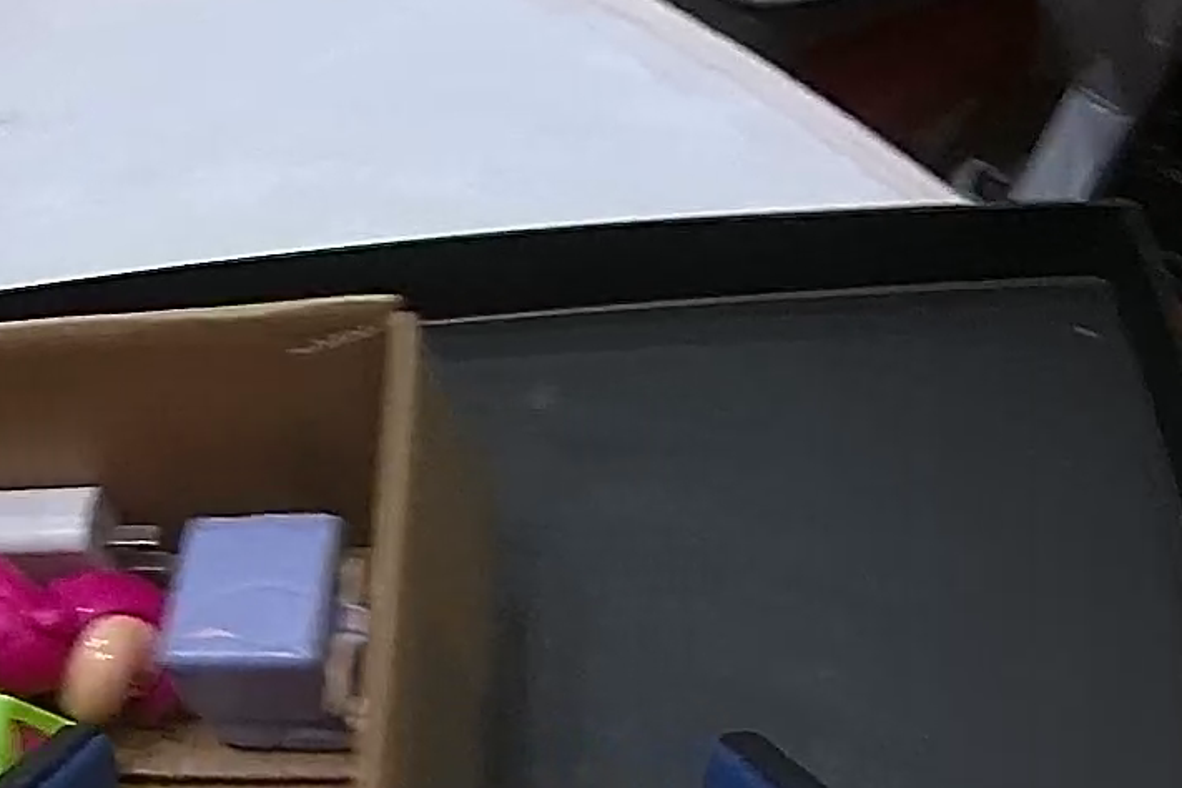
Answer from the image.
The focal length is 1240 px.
Suppose the purple cube at (246, 634) gets bumped rightward in the photo. Does that move it toward the centre?
yes

If the image were cropped to keep only x < width / 2, would the part of the black tray at (883, 491) be cut out?
yes

